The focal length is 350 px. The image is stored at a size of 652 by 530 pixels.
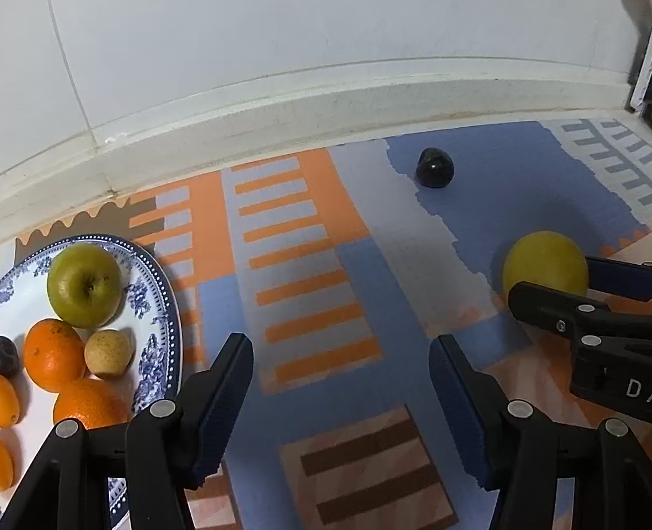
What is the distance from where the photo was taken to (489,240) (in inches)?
8.34

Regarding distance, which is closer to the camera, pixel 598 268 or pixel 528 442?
pixel 528 442

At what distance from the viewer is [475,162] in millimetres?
267

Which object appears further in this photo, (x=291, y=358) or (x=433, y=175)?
(x=433, y=175)

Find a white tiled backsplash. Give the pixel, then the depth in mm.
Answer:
(287, 32), 235 mm

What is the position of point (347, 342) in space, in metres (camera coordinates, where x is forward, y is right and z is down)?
(0.174, 0.011, 0.039)

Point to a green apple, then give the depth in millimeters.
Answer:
(84, 285), 159 millimeters

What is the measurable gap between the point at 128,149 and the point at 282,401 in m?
0.235

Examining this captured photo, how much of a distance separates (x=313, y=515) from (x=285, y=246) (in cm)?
15.3

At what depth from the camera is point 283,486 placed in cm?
13.0

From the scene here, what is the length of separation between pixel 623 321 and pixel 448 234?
0.139 metres

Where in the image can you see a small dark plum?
(3, 353)

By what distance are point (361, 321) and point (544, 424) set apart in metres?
0.122

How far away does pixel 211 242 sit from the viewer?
0.224m

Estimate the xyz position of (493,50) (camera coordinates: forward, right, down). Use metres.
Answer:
(0.287, 0.173, -0.224)

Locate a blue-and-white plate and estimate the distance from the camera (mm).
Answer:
(155,296), 183 mm

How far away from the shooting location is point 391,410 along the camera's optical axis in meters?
0.150

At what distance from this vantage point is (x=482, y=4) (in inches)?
9.63

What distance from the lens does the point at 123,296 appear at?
189 millimetres

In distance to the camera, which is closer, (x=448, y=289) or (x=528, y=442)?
(x=528, y=442)

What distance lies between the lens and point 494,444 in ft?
0.218
